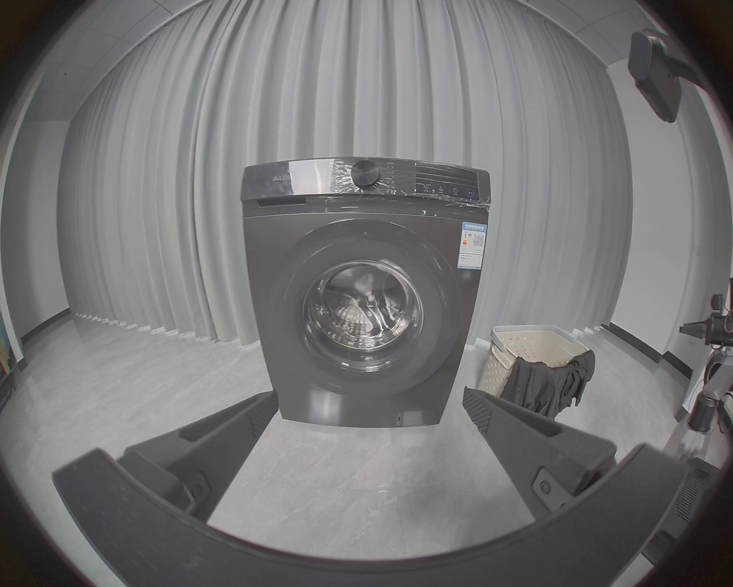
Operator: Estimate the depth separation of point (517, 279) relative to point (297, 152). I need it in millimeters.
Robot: 278
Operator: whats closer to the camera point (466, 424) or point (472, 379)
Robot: point (466, 424)
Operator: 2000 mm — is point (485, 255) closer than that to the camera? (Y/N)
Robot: Y
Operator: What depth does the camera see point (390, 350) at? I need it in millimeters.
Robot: 547
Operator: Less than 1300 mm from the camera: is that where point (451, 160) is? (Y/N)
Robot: Y
